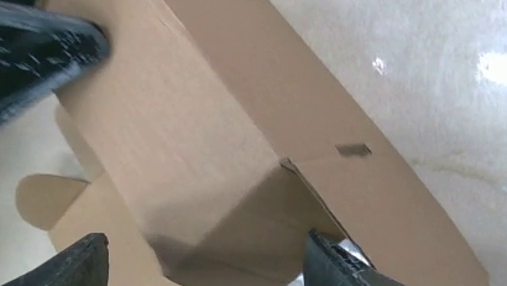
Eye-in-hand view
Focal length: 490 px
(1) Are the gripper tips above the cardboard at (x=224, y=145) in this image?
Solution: no
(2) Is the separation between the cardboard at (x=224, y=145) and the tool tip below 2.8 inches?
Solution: yes
